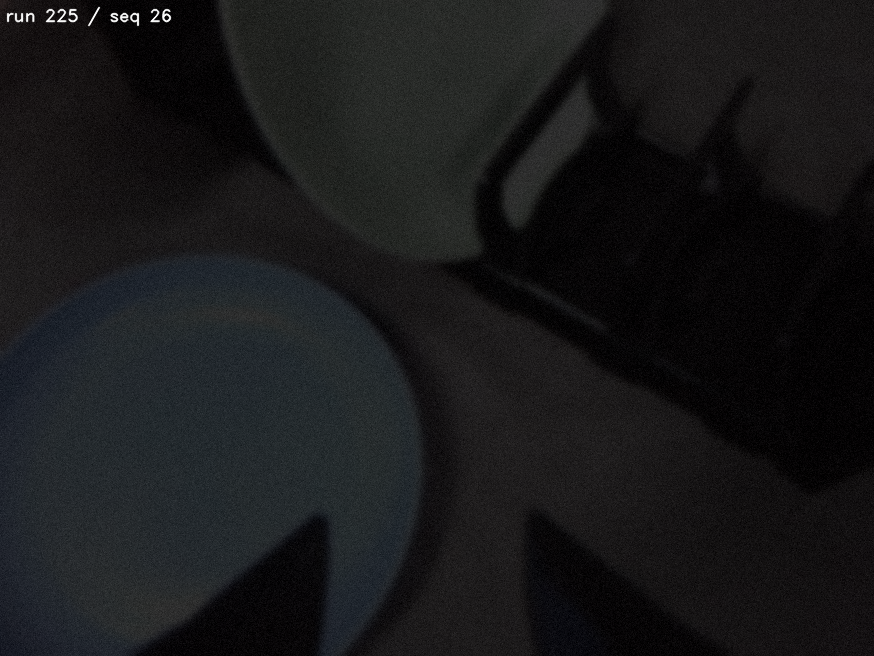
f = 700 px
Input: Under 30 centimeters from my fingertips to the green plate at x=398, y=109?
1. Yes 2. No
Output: 1
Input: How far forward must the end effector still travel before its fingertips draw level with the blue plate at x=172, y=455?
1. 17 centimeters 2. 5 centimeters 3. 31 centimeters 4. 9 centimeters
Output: 1
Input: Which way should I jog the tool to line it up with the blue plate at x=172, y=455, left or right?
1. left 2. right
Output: 1
